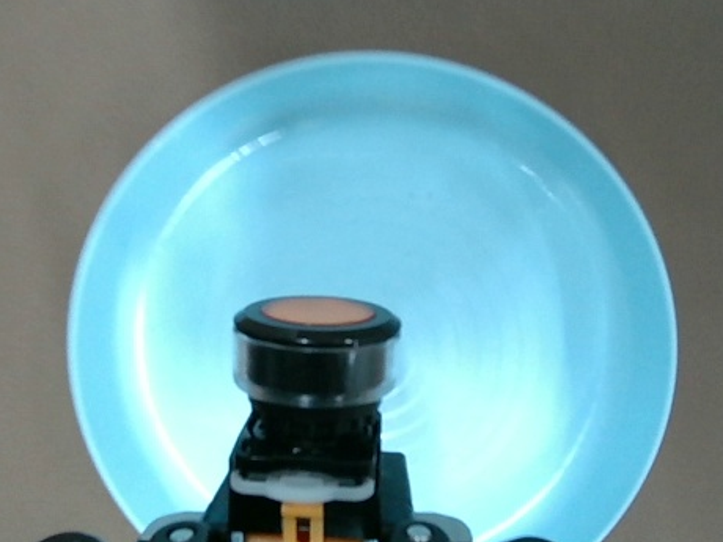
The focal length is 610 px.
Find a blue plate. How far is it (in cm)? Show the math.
Position in the image: (407, 184)
Edges: (76, 279), (672, 317)
Size in pixels = sqrt((672 - 76)^2 + (317 - 279)^2) = 597 px
True size ≈ 18.2 cm
Depth = focal length * true size / size in pixels = 610 * 18.2 / 597 = 18.6 cm
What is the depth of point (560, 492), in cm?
20.2
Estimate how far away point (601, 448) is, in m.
0.198
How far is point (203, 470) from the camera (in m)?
0.205
